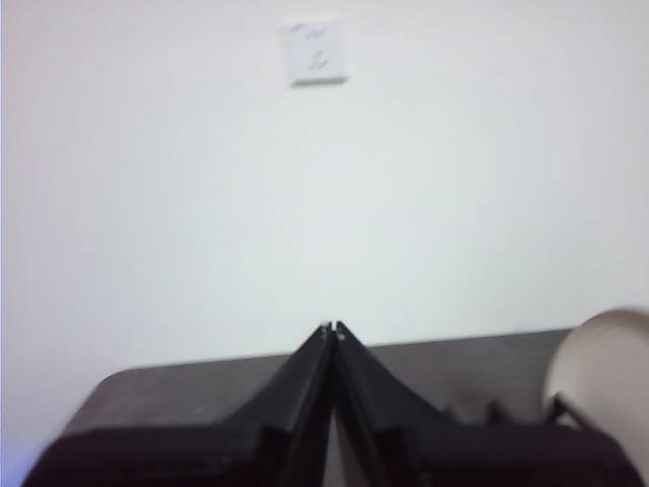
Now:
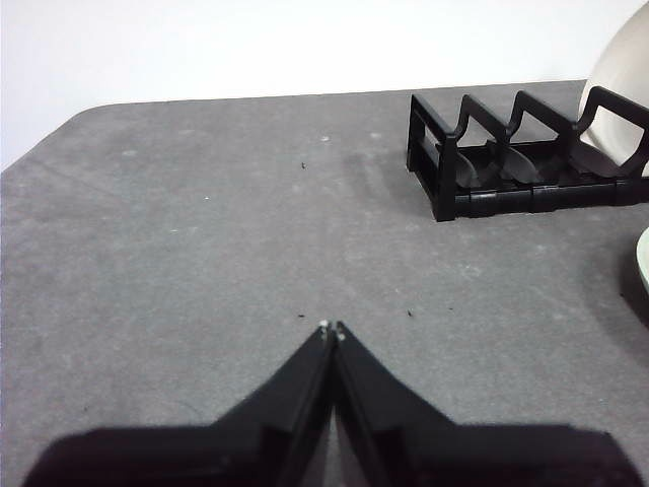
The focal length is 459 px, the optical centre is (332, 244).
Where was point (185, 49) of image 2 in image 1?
[200, 324]
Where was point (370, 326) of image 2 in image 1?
out of view
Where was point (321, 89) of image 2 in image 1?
hidden
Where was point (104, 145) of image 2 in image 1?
hidden
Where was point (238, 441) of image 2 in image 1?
on the gripper
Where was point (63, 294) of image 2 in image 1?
out of view
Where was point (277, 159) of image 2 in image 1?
hidden
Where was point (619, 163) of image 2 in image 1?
hidden
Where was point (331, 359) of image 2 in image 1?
on the gripper
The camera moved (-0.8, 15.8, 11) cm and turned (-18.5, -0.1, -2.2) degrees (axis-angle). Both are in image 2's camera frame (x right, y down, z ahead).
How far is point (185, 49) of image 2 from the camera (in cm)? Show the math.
Match in image 1: (200, 324)
Lens distortion: small
Corrected for the turn = (200, 324) rotated by (18.5, 0.1, 2.2) degrees = (201, 169)
Shift in y = 169 - 49 = 120 px
Pixels from centre = 169 - 244 = -75 px
Depth = (focal length * move down - pixels from centre * move ahead) / shift = (459 * 15.8 - (-75) * 11) / 120 = (7252.2 - (-825)) / 120 = 8077.2 / 120 = 67.3 cm
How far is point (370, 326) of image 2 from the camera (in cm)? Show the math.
Match in image 1: out of view, so can't triangulate
Depth ≈ 29.8 cm
